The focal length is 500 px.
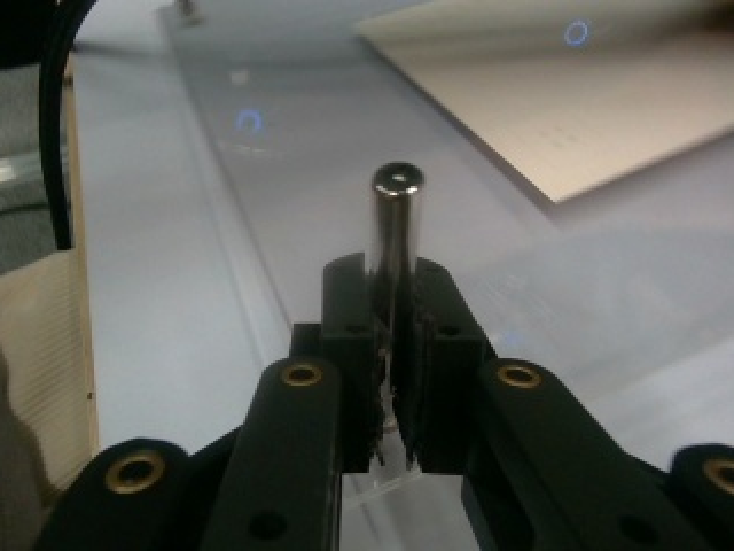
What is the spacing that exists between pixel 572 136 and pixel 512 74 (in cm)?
4.3

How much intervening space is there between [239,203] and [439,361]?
11.2 cm

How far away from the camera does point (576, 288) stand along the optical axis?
14.4 centimetres

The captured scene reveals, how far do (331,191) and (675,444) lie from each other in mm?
118

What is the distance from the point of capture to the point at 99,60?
22.6 centimetres

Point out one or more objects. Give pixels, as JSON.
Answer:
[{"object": "clear plate", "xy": [329, 148]}]

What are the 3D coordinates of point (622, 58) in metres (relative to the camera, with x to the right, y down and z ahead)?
(0.104, -0.089, 0.210)

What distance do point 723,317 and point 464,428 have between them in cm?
9.8

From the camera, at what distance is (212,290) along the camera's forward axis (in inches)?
5.74

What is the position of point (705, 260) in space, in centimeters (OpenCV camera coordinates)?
(9.6, -0.4, 14.9)

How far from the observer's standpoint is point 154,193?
171 millimetres

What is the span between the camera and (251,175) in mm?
175

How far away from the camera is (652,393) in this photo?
125mm

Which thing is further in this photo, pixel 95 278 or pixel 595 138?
pixel 595 138

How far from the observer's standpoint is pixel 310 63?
217mm

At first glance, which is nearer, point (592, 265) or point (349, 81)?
point (592, 265)

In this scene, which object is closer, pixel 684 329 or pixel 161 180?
pixel 684 329

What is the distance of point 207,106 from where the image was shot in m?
0.20
